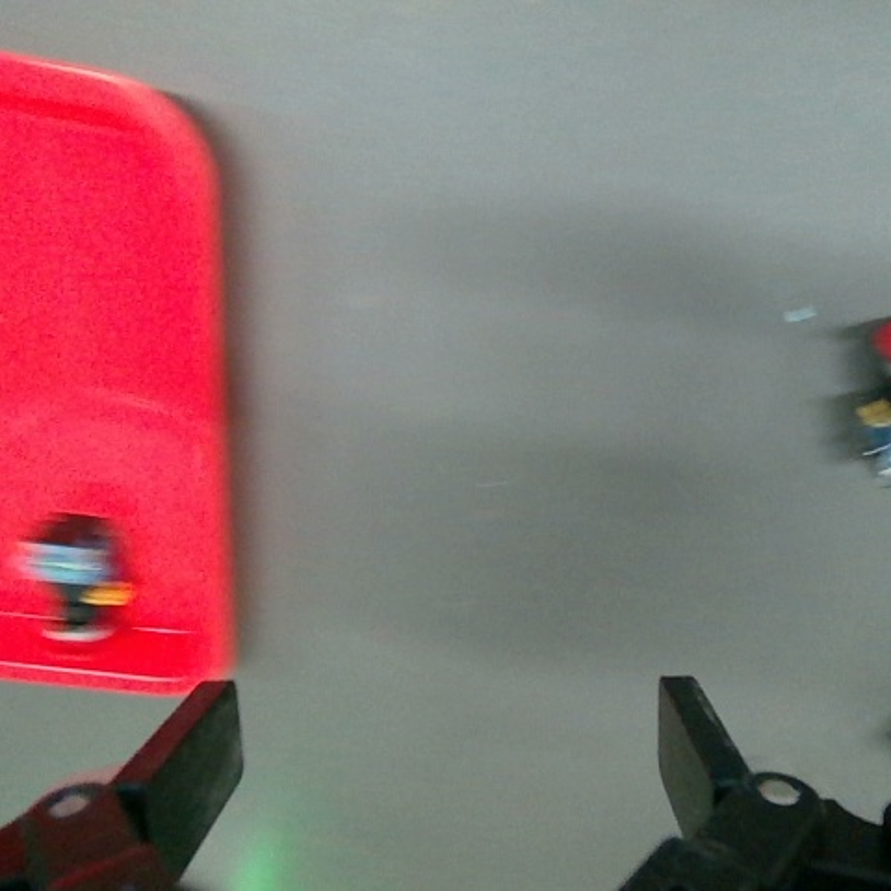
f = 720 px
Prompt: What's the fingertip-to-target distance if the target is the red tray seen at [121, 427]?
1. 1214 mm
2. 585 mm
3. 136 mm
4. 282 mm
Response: 4.

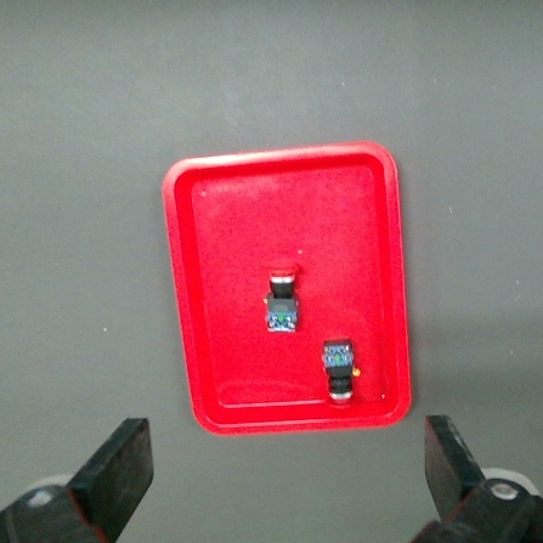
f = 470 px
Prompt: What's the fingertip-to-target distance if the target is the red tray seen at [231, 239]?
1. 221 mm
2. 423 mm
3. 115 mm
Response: 2.

